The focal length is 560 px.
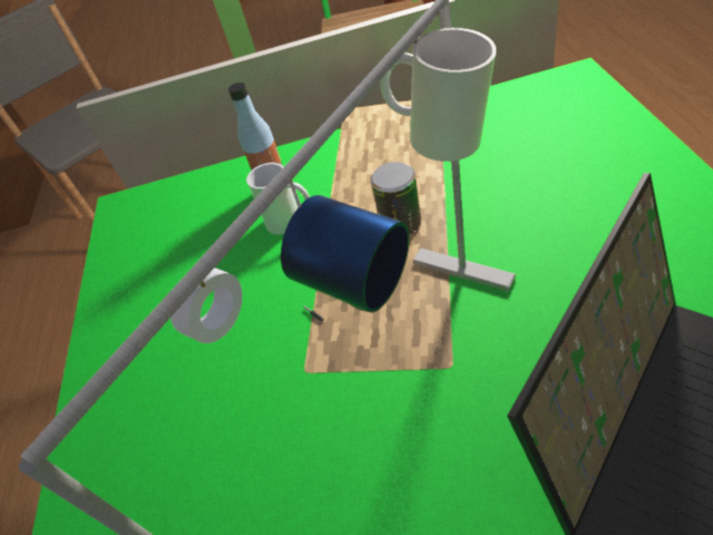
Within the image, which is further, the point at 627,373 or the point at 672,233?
the point at 672,233

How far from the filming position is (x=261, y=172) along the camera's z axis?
100.0 centimetres

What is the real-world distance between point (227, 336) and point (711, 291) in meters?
0.709

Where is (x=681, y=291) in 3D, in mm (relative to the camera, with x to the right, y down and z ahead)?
(455, 33, 794)

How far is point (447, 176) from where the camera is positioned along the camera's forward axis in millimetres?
1051

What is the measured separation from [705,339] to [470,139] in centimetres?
42.3

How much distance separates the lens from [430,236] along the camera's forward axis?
95.4cm

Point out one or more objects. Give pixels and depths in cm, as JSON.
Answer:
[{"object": "laptop", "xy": [667, 407], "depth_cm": 67.7}, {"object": "mug", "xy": [344, 252], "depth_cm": 42.6}, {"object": "bottle", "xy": [253, 129], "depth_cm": 99.0}]

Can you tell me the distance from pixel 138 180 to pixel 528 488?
3.890ft

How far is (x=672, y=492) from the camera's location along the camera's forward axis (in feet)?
2.017

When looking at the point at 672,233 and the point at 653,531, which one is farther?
the point at 672,233

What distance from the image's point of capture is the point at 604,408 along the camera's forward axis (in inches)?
24.62

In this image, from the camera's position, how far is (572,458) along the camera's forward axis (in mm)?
578

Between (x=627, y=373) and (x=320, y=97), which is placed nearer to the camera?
(x=627, y=373)

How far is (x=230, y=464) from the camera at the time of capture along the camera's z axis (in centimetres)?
74.3

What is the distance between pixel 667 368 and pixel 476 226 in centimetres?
36.3

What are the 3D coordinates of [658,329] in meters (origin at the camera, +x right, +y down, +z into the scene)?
(0.388, 0.079, 0.727)

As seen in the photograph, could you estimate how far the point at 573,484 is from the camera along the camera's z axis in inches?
23.08
